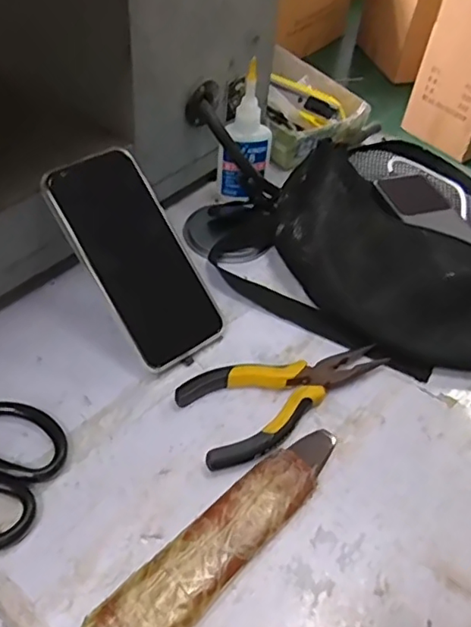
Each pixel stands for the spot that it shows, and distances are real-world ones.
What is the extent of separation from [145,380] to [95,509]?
0.335ft

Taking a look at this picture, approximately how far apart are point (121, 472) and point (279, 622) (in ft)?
0.426

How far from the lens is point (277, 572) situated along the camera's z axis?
33.1 centimetres

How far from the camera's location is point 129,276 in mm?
416

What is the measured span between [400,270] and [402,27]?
7.778ft

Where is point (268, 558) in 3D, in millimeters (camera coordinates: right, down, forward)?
(20, 146, 337)

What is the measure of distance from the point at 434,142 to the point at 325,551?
2.112 metres

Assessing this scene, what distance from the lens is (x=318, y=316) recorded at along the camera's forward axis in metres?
0.464

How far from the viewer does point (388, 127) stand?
239.1cm

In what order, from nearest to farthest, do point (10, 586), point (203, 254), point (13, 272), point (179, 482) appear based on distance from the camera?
point (10, 586), point (179, 482), point (13, 272), point (203, 254)

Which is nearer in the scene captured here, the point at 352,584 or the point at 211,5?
the point at 352,584

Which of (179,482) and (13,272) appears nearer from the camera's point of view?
(179,482)

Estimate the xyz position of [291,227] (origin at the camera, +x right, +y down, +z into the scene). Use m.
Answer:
(0.047, -0.073, 0.491)

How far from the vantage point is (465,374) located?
17.30 inches

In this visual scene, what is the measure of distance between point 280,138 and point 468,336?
0.891 feet

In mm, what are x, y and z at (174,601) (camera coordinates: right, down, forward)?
(-32, 154, 299)

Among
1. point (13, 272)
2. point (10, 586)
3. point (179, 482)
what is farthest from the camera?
point (13, 272)

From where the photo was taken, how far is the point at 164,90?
18.07 inches

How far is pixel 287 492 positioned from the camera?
13.73 inches

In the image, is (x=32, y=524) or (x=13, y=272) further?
(x=13, y=272)

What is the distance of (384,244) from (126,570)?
1.004 ft

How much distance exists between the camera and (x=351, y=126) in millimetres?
624

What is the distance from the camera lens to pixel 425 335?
1.461 feet
